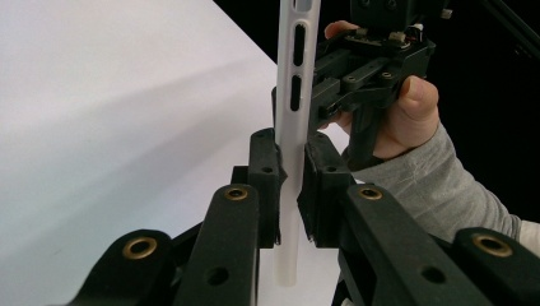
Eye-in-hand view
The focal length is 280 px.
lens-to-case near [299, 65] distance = 9.2 centimetres
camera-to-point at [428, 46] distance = 19.3 centimetres
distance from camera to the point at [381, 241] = 5.8 centimetres
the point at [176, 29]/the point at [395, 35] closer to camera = The point at [395, 35]
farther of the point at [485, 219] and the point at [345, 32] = The point at [485, 219]
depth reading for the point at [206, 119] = 32.7 centimetres
